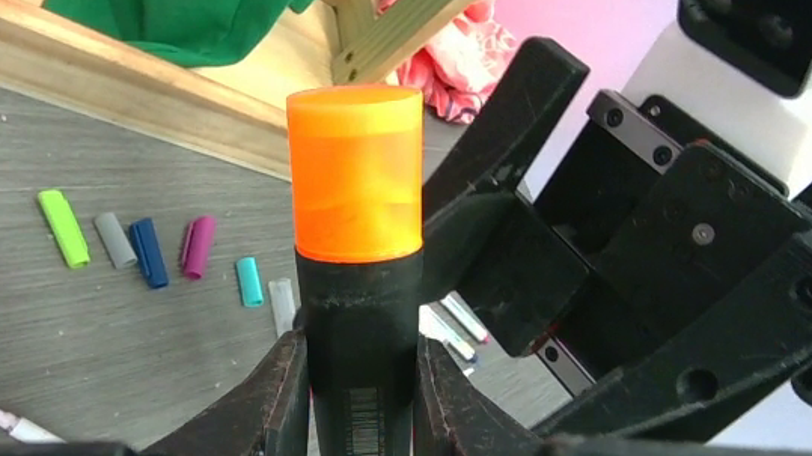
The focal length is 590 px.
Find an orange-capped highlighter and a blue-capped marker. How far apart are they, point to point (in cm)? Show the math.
Orange-capped highlighter: at (353, 134), depth ~ 10.7 cm
Blue-capped marker: at (142, 229), depth ~ 33.4 cm
Gap in the image plane ~ 12.4 cm
Depth gap = 33.4 - 10.7 = 22.7 cm
Straight-line distance = sqrt(gap in the image plane**2 + depth gap**2) = sqrt(12.4**2 + 22.7**2) = 25.9 cm
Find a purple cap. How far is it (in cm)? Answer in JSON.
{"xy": [199, 240], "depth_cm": 35.8}
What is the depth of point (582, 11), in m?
0.727
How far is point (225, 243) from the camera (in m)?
0.384
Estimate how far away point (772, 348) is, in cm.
13.7
